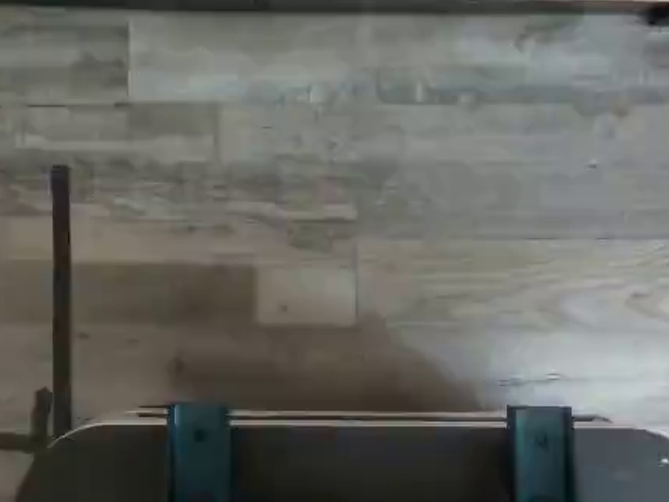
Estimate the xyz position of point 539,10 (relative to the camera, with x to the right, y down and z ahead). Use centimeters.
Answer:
(21.6, -25.3, 100.5)

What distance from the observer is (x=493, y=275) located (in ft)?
3.264

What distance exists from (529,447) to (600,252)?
41.7cm

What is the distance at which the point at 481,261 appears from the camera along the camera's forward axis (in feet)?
3.266

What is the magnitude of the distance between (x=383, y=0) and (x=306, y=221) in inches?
9.76

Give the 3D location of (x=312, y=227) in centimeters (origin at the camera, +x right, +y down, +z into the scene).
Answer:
(-2.3, -2.5, 99.5)

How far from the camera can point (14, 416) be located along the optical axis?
98.8 cm

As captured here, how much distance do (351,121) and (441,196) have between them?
125mm

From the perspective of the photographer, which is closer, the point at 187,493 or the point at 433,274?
the point at 187,493

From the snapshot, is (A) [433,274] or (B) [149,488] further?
(A) [433,274]

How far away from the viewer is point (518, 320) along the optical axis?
99.3 centimetres

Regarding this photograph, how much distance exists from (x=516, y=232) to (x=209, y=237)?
32.8cm

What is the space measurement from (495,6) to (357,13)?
5.66 inches

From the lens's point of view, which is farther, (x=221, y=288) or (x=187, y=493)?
(x=221, y=288)

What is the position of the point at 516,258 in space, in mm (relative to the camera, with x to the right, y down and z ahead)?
(193, 8, 996)

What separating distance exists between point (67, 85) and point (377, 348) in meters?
0.435

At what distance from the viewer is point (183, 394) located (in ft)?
3.239

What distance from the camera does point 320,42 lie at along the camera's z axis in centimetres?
100.4

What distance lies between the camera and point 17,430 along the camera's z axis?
3.239 ft

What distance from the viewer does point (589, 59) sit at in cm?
100.8

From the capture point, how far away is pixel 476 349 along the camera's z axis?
39.04 inches
